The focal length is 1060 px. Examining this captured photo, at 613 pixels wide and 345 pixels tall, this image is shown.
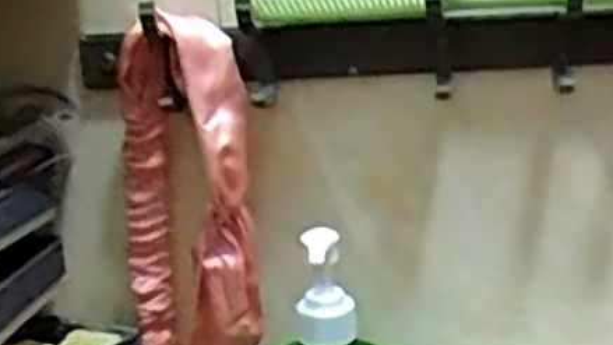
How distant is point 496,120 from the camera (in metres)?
0.564

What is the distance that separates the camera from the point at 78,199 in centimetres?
60.3

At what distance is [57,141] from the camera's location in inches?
23.04

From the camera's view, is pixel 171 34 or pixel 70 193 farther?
pixel 70 193

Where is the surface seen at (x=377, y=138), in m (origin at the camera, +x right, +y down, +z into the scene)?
(0.038, -0.018, 0.572)

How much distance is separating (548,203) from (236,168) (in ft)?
0.570

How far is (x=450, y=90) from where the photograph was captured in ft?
1.808

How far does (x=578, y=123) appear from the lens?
0.561 m

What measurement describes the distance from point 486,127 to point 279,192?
11.6 cm

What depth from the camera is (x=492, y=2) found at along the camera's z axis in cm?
54.2

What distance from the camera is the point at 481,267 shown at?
1.966ft

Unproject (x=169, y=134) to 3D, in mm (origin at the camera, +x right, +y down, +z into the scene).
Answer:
(-74, -20, 582)

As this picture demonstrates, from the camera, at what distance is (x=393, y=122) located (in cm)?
57.1

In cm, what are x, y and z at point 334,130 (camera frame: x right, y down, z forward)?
(1.5, -2.2, 56.3)

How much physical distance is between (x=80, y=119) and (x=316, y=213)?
141mm

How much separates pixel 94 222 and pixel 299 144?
0.135 meters

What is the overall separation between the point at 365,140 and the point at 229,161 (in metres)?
0.074

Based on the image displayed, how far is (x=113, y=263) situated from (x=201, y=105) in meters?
0.137

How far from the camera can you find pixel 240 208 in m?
0.563
